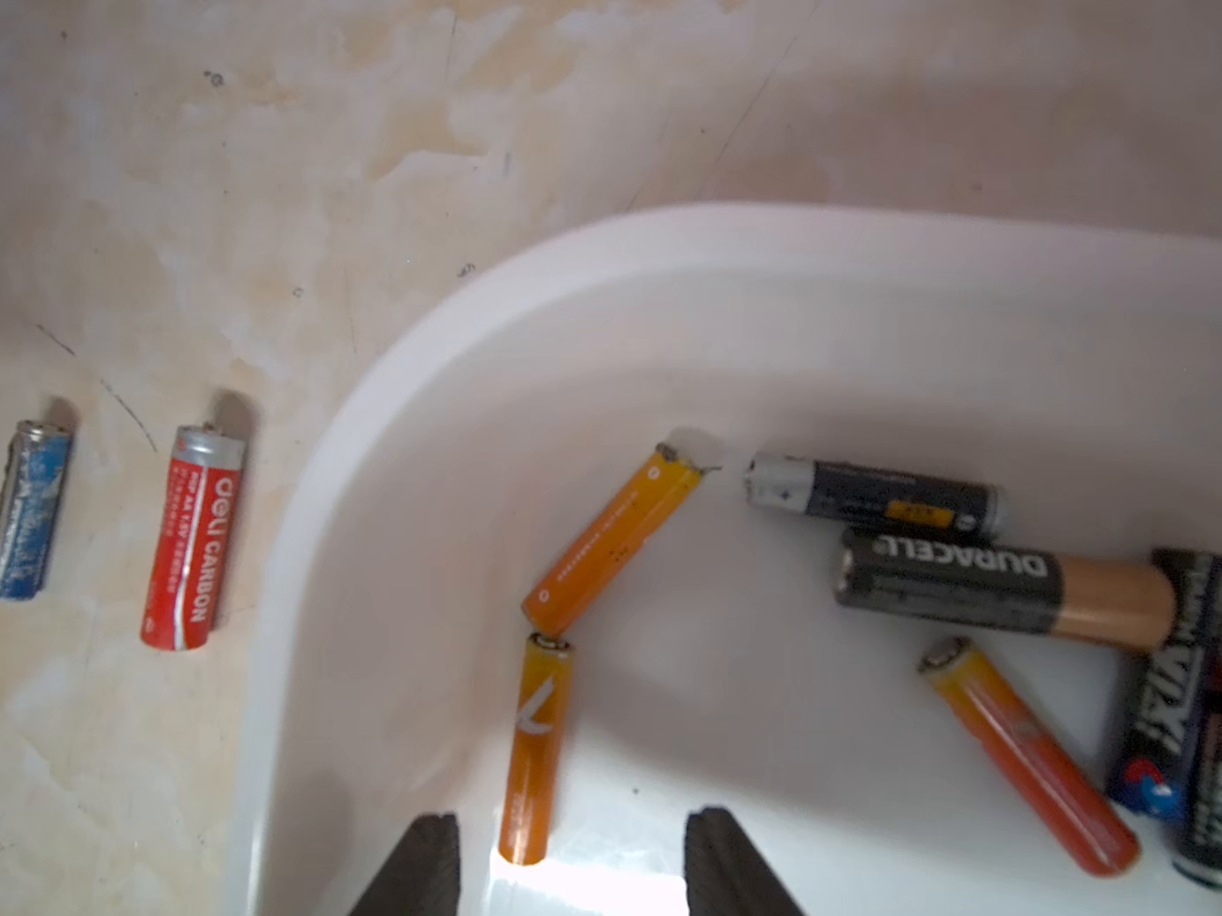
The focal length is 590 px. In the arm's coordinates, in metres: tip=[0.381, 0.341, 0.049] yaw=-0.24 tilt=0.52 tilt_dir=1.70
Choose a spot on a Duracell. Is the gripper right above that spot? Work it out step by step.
Duracell: at (1103, 601)
Going straight down, the gripper lands at: (597, 781)
Offset right in the image ~ 0.085 m
Offset up in the image ~ 0.039 m
Image right, in the arm's axes = (cos(yaw), sin(yaw)) = (cos(-0.24), sin(-0.24)) = (0.971, -0.238)
Image up, in the arm's axes = (-sin(yaw), cos(yaw)) = (0.238, 0.971)
Move = offset right * image right + offset up * image up = 0.085 * (0.971, -0.238) + 0.039 * (0.238, 0.971) = (0.092, 0.018) m
New position = tip + move = (0.381, 0.341) + (0.092, 0.018) = (0.473, 0.359) m
Length of the move = sqrt(0.092**2 + 0.018**2) = 0.094 m
Lined up (within 0.02 m)? 0.094 >= 0.02, so no
